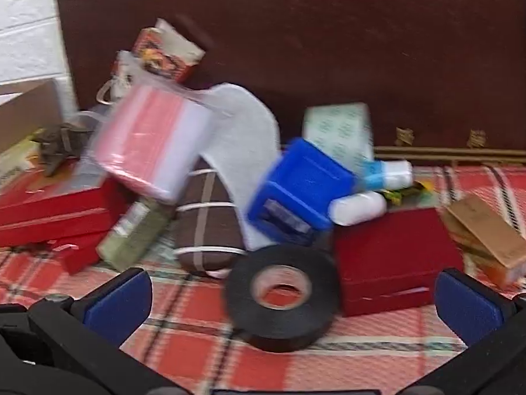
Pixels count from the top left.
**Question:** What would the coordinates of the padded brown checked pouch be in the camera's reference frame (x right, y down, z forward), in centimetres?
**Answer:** (-6.8, 4.4, 32.3)

